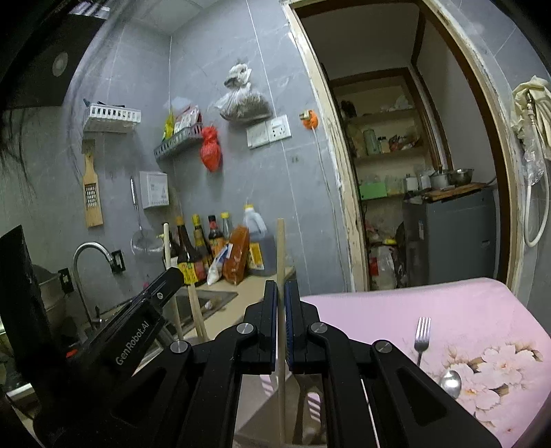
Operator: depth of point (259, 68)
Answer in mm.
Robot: I'd say 672 millimeters.
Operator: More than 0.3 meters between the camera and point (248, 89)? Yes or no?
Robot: Yes
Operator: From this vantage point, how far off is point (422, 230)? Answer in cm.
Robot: Looks like 92.2 centimeters.
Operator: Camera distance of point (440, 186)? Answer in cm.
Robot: Looks like 99.4 centimeters.
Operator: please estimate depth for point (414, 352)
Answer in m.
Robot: 0.226 meters from the camera.
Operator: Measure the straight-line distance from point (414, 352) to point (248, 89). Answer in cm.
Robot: The distance is about 85.7 centimeters.
